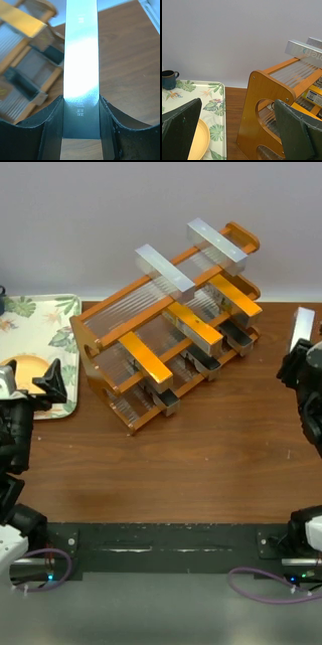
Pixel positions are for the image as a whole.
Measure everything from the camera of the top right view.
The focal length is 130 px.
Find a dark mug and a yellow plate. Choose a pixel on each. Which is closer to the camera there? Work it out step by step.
Dark mug: at (168, 79), depth ≈ 58.8 cm
Yellow plate: at (200, 140), depth ≈ 43.3 cm
Compare the depths: 43.3 < 58.8
Closer to the camera: yellow plate
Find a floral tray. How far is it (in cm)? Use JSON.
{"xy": [212, 96], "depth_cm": 62.8}
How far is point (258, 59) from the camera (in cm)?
68.6
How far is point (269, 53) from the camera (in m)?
0.670
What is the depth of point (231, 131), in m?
0.495
